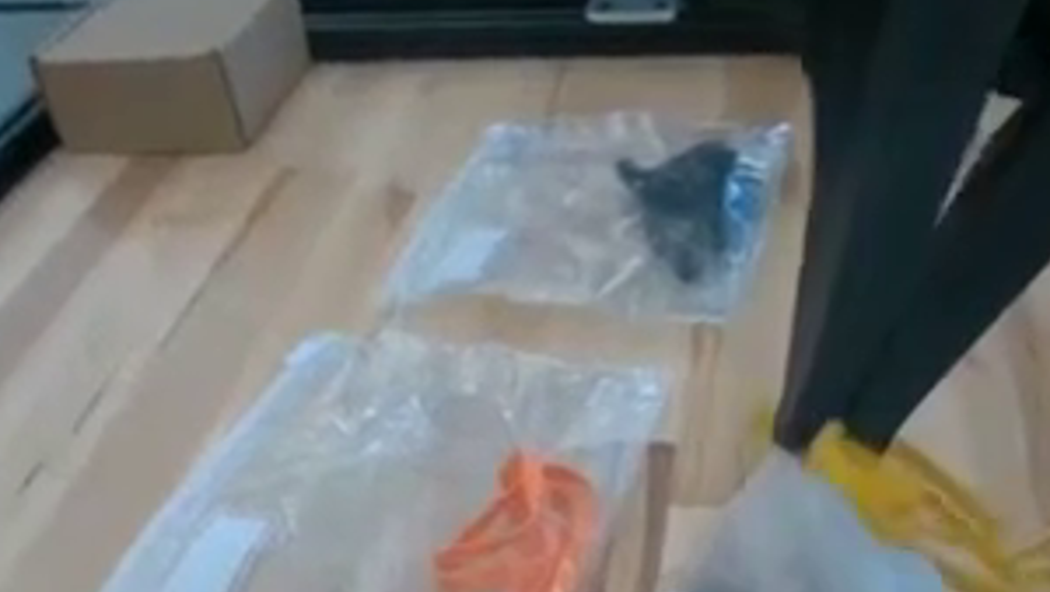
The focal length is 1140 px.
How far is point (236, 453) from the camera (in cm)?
41.2
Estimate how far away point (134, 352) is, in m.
0.47
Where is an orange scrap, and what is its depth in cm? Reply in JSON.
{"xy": [509, 558], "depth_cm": 36.2}
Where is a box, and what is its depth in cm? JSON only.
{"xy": [166, 75], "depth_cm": 56.5}
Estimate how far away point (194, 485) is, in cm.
40.1
